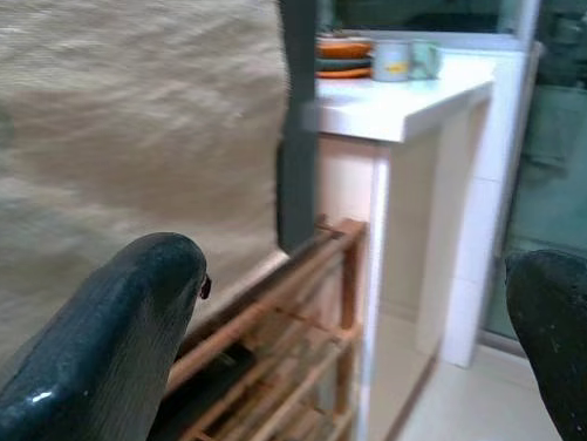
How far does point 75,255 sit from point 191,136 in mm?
118

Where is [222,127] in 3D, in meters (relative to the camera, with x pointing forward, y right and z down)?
(0.385, -0.058, -0.076)

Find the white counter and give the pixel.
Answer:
(407,99)

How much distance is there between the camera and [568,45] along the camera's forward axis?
103.6cm

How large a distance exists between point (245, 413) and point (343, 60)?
0.72 metres

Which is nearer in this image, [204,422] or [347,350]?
[204,422]

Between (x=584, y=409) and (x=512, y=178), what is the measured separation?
1.13 metres

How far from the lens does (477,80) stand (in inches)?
37.42

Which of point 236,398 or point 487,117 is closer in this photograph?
point 236,398

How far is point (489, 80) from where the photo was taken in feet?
3.14

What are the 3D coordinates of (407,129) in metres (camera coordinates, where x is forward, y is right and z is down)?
(0.623, 0.151, -0.121)

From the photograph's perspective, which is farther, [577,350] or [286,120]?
[286,120]

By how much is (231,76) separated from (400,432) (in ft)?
3.14

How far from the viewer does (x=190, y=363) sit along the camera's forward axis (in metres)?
0.41

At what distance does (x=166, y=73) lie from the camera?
329 millimetres

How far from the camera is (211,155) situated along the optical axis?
384mm

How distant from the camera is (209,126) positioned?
0.37 m

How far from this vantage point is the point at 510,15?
1019mm
